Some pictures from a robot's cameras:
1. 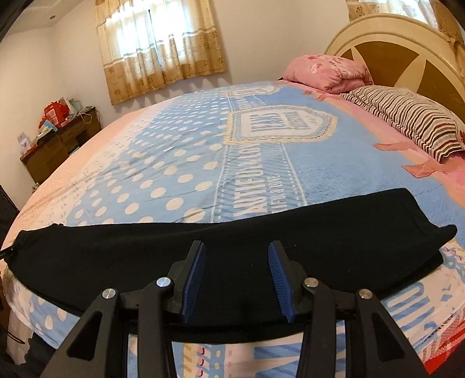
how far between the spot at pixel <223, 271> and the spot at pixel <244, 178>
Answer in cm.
17.3 centimeters
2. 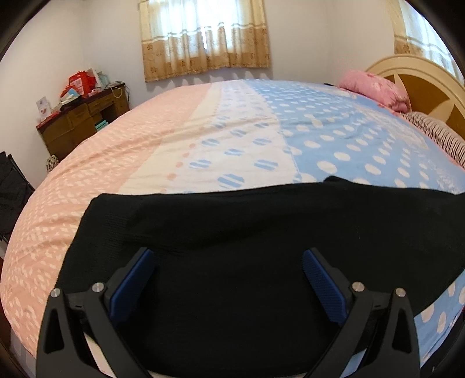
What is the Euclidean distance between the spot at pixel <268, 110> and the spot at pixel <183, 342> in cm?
48.9 centimeters
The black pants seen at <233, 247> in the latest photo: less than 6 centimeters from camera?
no
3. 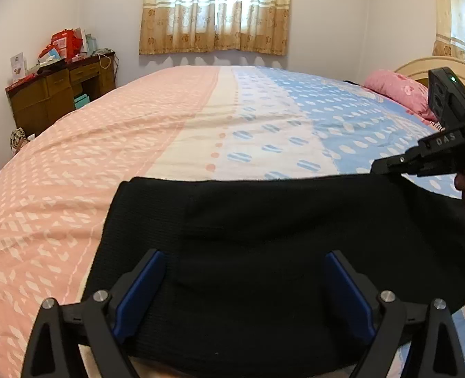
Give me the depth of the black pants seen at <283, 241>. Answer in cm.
13.5 centimeters
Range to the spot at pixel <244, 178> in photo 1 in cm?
31.9 centimeters
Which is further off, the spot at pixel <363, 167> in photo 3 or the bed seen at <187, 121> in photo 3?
the bed seen at <187, 121> in photo 3
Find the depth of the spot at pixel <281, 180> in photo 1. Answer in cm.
29.2 centimeters
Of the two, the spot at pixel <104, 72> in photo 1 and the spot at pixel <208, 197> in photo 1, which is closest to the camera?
the spot at pixel <208, 197> in photo 1
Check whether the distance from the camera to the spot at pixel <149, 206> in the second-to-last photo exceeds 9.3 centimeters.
yes
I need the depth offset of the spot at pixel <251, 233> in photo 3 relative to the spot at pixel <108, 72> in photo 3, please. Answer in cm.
-160.6 centimeters
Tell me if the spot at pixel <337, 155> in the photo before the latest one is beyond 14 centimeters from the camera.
yes
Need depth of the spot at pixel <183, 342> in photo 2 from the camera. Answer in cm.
8.0 centimeters
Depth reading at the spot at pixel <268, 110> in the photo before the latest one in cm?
42.3 centimeters
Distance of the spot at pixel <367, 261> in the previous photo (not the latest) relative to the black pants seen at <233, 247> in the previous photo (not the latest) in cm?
11.3 centimeters
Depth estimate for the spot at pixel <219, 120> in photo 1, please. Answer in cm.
60.4 centimeters
